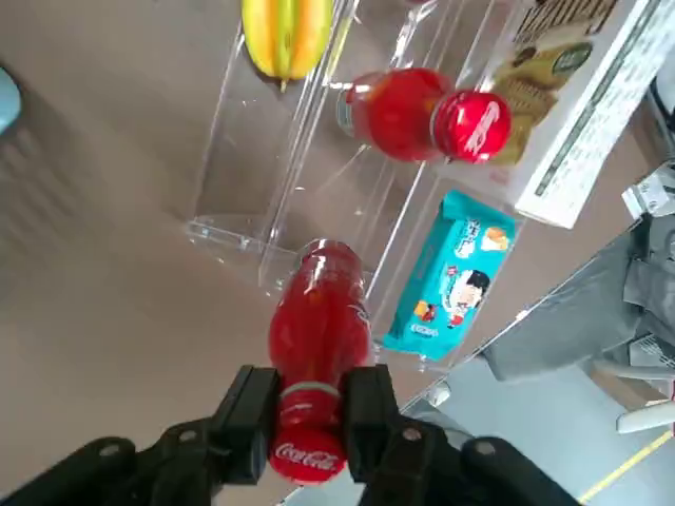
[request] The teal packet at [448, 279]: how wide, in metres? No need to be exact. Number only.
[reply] 0.05
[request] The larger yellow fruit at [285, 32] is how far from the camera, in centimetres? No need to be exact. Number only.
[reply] 31
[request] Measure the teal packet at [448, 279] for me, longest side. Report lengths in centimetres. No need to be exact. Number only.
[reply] 12
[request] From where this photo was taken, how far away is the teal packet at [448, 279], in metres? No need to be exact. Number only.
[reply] 0.27
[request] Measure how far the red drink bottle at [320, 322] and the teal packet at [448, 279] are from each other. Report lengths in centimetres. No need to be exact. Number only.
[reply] 14
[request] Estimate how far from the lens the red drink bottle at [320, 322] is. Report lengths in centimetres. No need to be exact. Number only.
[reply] 16
